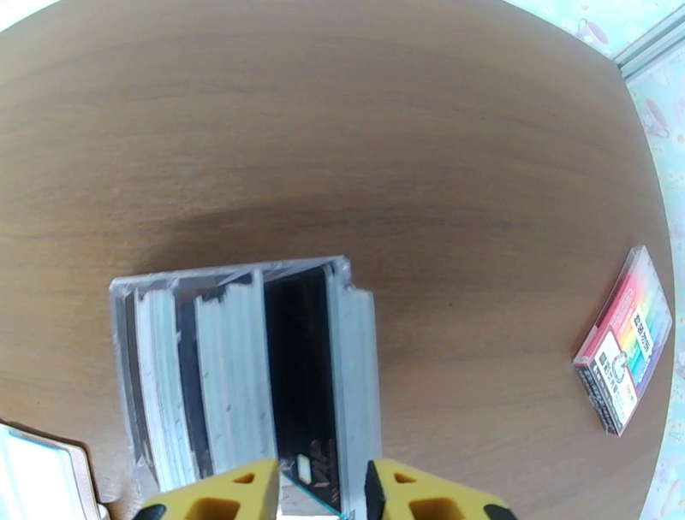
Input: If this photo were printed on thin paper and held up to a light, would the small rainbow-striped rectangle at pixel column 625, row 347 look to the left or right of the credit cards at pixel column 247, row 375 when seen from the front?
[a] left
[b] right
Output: [b]
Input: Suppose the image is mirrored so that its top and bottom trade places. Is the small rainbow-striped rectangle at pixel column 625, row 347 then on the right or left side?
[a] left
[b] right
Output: [b]
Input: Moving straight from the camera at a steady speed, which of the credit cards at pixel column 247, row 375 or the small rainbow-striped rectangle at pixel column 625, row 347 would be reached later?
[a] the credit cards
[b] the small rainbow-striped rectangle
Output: [b]
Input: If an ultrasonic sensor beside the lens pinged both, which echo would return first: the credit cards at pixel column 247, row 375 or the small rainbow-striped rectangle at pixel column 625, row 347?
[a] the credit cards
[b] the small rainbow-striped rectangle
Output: [a]
